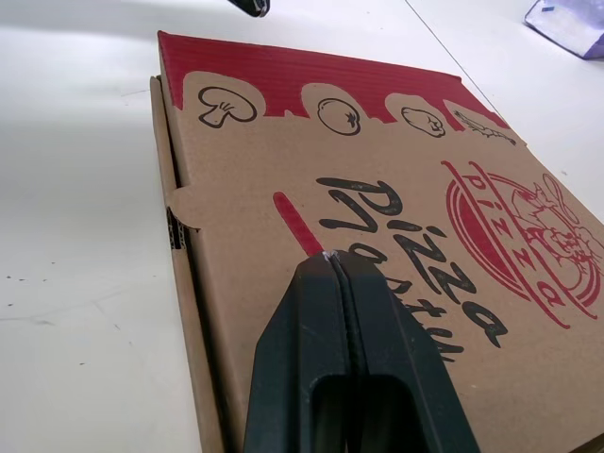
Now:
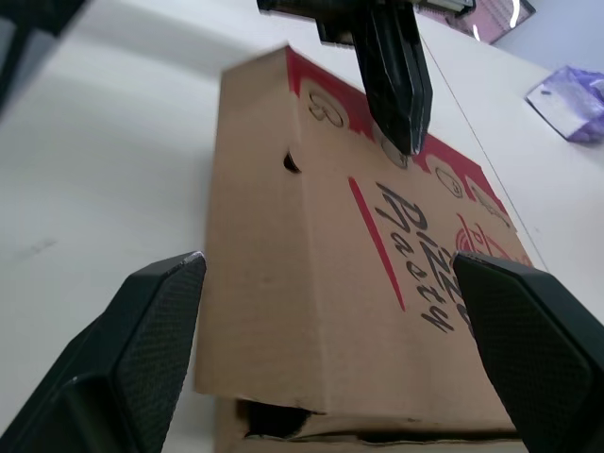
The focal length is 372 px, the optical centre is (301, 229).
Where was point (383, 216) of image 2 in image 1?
[334, 227]
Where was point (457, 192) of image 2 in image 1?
[437, 130]
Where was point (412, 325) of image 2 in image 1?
hidden
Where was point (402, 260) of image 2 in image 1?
hidden
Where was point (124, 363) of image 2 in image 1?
on the gripper
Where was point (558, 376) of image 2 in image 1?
on the gripper
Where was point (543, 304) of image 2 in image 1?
on the gripper
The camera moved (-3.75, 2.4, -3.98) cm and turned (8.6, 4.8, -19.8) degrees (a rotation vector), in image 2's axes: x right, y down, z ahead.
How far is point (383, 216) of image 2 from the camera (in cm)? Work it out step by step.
Match in image 1: (334, 227)
Lens distortion: small
Corrected for the turn = (334, 227) rotated by (-8.6, -4.8, 19.8) degrees = (293, 288)
Parallax in x = 293 − 383 = -90 px
Pixels from centre = 293 − 301 = -8 px
Depth = (focal length × move right − pixels from centre × move ahead) / parallax = (372 × (-3.75) − (-8) × (-3.98)) / (-90) = (-1395 − 31.84) / (-90) = -1426.84 / (-90) = 15.9 cm
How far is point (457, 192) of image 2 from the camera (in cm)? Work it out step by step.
Match in image 1: (437, 130)
Lens distortion: small
Corrected for the turn = (437, 130) rotated by (-8.6, -4.8, 19.8) degrees = (416, 233)
Parallax in x = 416 − 457 = -41 px
Pixels from centre = 416 − 301 = 115 px
Depth = (focal length × move right − pixels from centre × move ahead) / parallax = (372 × (-3.75) − 115 × (-3.98)) / (-41) = (-1395 − (-457.7)) / (-41) = -937.3 / (-41) = 22.9 cm
